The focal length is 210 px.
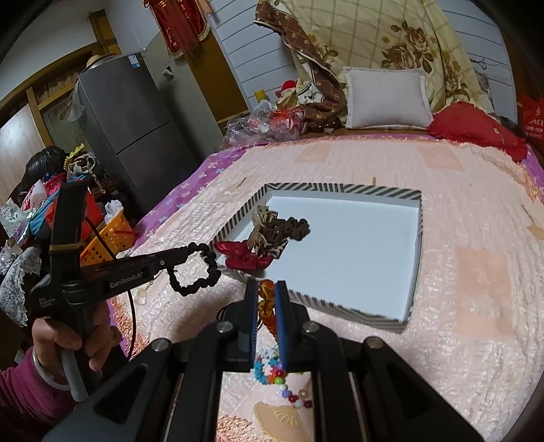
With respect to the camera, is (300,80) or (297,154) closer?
(297,154)

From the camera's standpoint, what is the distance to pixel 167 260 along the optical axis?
0.199 meters

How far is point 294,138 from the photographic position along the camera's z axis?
2.729 ft

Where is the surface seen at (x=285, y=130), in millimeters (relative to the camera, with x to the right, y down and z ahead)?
(106, -479, 895)

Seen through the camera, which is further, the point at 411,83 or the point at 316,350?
the point at 411,83

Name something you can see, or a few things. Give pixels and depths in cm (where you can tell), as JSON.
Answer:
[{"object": "grey fridge", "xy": [135, 128], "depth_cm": 109.5}, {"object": "multicoloured bead string", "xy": [267, 304]}]

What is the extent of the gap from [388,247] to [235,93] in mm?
1408

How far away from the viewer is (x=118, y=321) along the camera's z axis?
34.4 centimetres

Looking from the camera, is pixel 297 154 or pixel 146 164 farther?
pixel 146 164

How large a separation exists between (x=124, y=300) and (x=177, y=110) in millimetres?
1789

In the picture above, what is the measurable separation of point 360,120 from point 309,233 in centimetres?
72.1

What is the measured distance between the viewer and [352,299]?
228 millimetres

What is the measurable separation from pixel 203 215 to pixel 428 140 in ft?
2.306

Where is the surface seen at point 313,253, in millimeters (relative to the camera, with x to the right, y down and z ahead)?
(77, 32, 310)

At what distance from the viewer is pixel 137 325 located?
0.324m

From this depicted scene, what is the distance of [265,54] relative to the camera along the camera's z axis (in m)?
0.920

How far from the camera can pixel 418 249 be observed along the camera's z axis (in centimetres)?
22.2

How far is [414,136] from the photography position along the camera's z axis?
0.483m
